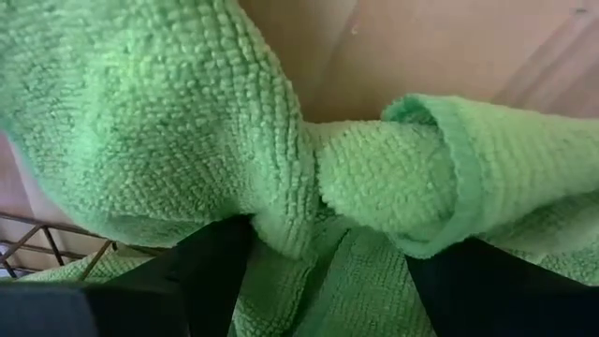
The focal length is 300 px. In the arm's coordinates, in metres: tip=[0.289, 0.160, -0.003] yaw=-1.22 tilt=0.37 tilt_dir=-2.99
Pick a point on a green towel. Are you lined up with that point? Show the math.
Green towel: at (163, 137)
Going straight down, the gripper lands at: (329, 224)
Error right in the image ≈ -0.044 m
Error up in the image ≈ 0.043 m
Image right, in the arm's axes = (cos(yaw), sin(yaw)) = (cos(-1.22), sin(-1.22)) = (0.344, -0.939)
Image up, in the arm's axes = (-sin(yaw), cos(yaw)) = (0.939, 0.344)
Move = error right × image right + error up × image up = -0.044 × (0.344, -0.939) + 0.043 × (0.939, 0.344) = (0.025, 0.056) m
Target = tip + move = (0.289, 0.160) + (0.025, 0.056) = (0.314, 0.216) m
Length of the move = √(0.025² + 0.056²) = 0.061 m
Lined up (within 0.02 m)? 0.061 ≥ 0.02, so no
